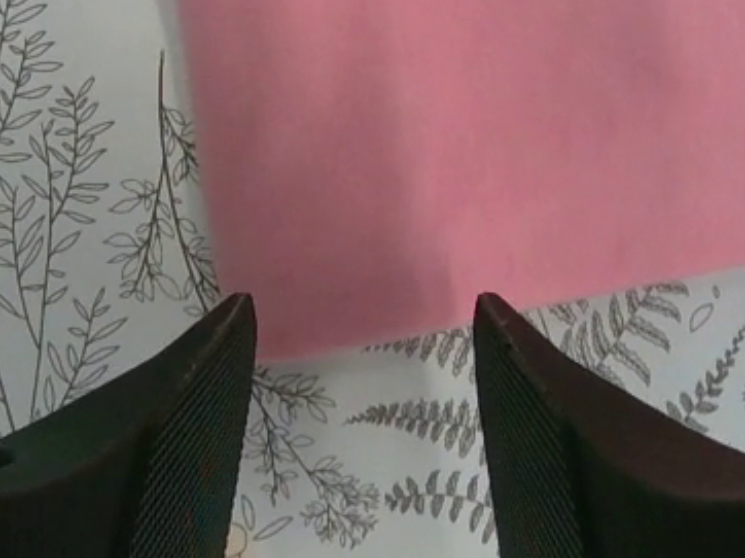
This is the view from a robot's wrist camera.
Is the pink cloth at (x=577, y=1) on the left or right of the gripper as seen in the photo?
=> Right for the pink cloth.
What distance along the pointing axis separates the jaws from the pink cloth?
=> 60 mm more.
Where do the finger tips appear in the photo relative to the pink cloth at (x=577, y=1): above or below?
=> In the photo, the finger tips are below the pink cloth at (x=577, y=1).
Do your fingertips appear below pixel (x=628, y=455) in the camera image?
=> No.
